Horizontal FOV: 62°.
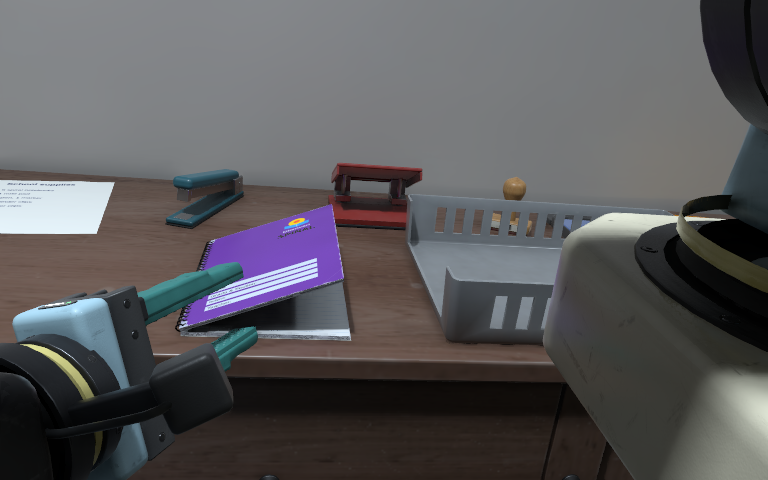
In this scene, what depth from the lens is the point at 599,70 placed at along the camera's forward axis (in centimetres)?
100.2

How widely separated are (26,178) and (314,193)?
0.40 metres

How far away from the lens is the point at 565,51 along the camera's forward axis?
0.98 metres

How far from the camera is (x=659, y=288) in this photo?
7.59 inches

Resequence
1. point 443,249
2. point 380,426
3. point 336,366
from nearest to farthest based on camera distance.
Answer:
point 336,366, point 380,426, point 443,249

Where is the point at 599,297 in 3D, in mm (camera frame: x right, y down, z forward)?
(69, 19, 205)

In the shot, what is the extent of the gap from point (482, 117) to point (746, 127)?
45.9cm

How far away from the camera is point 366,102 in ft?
3.20

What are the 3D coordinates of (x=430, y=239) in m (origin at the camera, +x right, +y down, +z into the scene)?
(0.059, -0.001, 0.799)

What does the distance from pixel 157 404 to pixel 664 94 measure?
1004 millimetres

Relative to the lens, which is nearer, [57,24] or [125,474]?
[125,474]

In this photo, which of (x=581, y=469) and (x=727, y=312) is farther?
(x=581, y=469)

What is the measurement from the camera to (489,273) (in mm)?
725

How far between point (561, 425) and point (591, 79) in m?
0.61

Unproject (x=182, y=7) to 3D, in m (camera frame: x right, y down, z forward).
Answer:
(-0.284, -0.328, 0.894)

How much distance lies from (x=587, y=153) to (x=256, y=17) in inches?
22.28

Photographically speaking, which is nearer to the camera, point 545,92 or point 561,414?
point 561,414

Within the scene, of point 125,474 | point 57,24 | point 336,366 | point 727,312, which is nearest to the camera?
point 727,312

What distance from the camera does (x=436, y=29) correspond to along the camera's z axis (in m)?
0.95

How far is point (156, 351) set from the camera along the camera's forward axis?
510mm

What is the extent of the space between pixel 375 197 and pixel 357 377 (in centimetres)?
47.6

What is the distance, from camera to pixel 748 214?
9.49 inches

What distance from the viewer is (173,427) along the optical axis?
227mm
